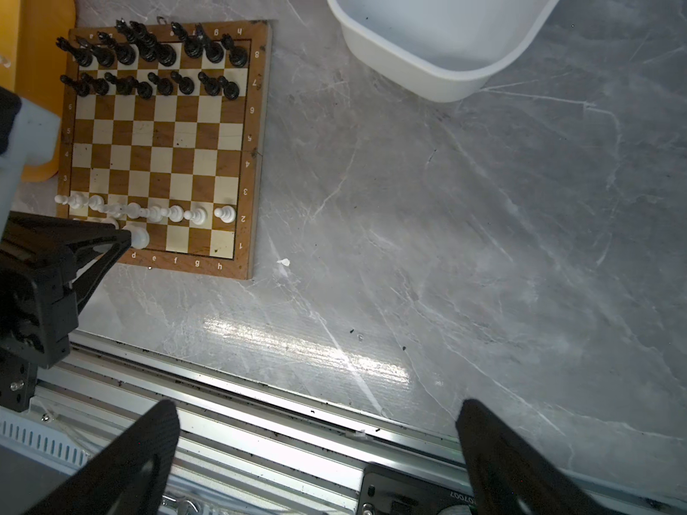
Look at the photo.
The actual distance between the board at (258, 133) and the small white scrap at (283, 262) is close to 0.122 meters.
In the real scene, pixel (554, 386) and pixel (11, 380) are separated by 0.598 meters, point to point.
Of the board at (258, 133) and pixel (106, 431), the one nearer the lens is the board at (258, 133).
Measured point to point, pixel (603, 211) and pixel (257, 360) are 0.341 meters apart.
